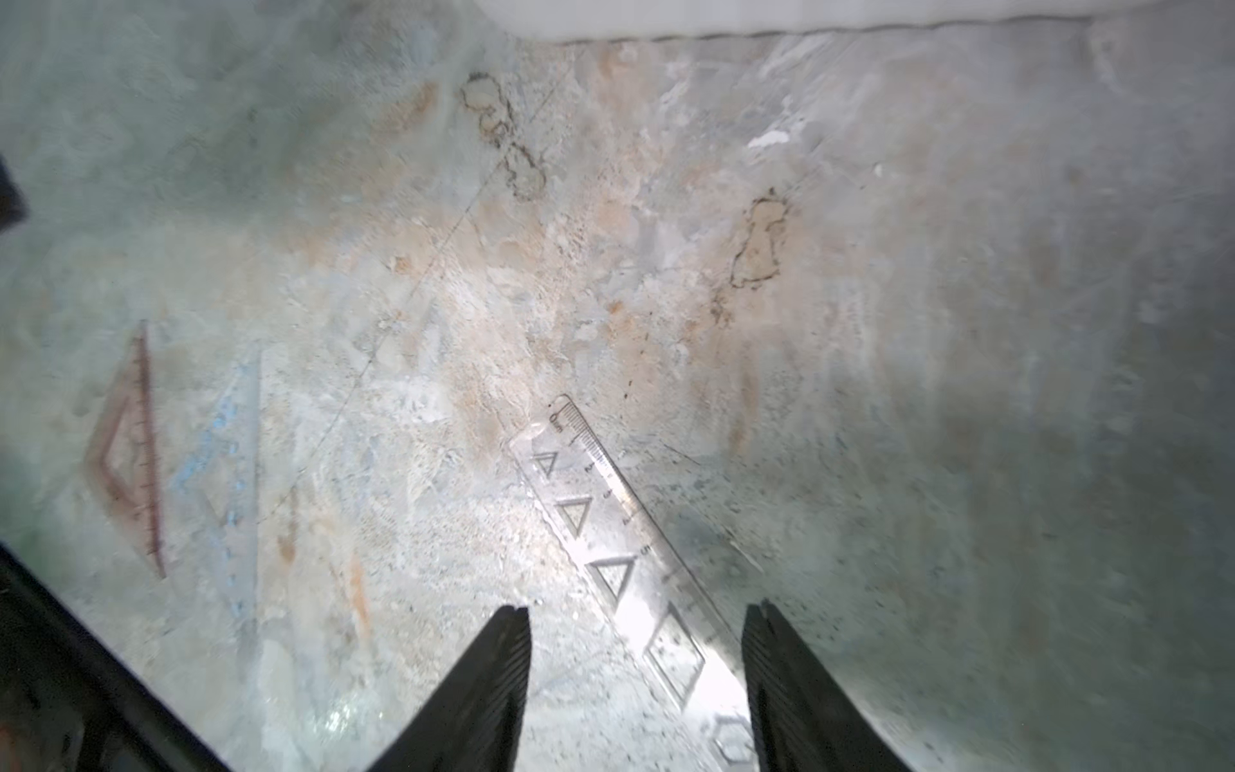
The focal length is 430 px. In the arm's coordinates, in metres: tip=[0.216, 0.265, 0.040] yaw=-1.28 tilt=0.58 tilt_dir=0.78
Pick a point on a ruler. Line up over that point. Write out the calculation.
Ruler: at (662, 612)
Where the gripper would land: (669, 563)
Offset right in the image ≈ -0.002 m
Offset up in the image ≈ -0.015 m
Image right, in the arm's axes = (cos(yaw), sin(yaw)) = (cos(-1.28), sin(-1.28)) = (0.287, -0.958)
Image up, in the arm's axes = (-sin(yaw), cos(yaw)) = (0.958, 0.287)
Move = offset right · image right + offset up · image up = -0.002 · (0.287, -0.958) + (-0.015) · (0.958, 0.287) = (-0.015, -0.002) m
Target = tip + move = (0.216, 0.265) + (-0.015, -0.002) = (0.201, 0.263) m
Length of the move = √((-0.015)² + (-0.002)²) = 0.015 m
Already lined up (within 0.02 m)? 0.015 < 0.02, so yes
